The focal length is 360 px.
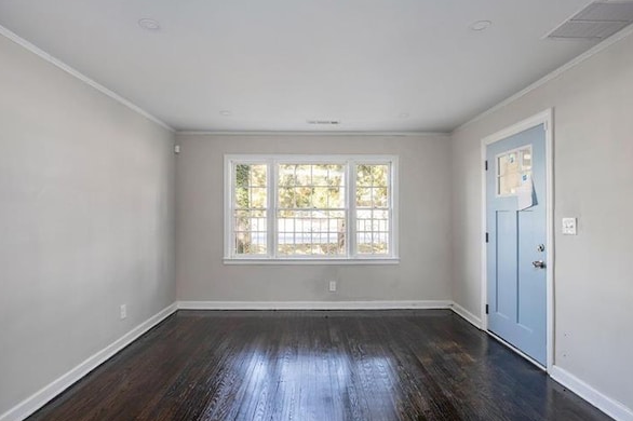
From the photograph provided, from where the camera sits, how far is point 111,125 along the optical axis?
3452 millimetres

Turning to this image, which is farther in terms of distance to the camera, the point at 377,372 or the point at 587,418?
the point at 377,372

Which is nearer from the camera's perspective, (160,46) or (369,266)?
(160,46)

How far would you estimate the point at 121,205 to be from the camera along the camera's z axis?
143 inches

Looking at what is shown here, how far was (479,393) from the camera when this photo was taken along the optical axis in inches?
105

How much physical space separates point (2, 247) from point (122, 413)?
1326 millimetres

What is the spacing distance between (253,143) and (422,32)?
3184 mm

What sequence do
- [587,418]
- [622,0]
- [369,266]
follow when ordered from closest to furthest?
1. [622,0]
2. [587,418]
3. [369,266]

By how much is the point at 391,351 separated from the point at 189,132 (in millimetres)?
3838

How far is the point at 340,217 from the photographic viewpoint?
515 centimetres

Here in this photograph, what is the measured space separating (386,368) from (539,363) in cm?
135

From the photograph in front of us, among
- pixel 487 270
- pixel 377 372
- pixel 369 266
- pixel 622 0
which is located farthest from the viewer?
pixel 369 266

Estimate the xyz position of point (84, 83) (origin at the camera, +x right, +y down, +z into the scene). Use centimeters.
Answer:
(-196, -107, 303)

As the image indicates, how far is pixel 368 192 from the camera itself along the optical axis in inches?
204

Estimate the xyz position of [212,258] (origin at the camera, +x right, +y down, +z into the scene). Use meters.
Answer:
(-1.46, 0.68, 4.99)

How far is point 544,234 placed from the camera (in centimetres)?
309

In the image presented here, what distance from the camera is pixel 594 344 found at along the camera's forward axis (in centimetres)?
253

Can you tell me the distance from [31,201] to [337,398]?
8.40 ft

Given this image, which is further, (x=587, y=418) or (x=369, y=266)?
(x=369, y=266)

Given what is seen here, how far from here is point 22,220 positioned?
93.1 inches

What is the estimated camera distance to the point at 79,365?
2910 millimetres

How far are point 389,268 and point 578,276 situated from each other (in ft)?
8.39

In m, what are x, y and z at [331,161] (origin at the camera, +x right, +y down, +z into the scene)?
(0.21, -0.70, 5.10)
